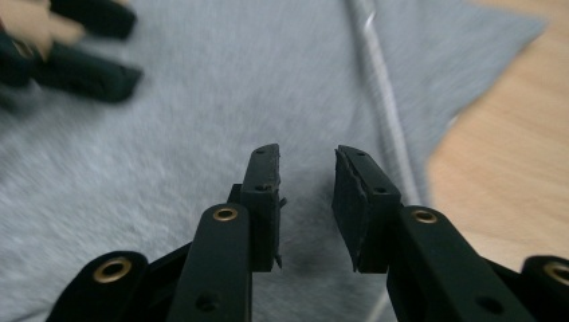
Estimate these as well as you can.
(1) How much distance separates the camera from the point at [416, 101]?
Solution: 6.3 inches.
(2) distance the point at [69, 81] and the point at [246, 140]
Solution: 3.5 inches.
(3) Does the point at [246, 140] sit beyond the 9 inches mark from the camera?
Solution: Nope.
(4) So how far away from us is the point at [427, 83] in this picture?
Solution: 6.6 inches.
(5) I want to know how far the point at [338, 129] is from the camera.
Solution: 5.9 inches.
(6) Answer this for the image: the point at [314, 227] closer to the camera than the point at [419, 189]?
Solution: Yep.
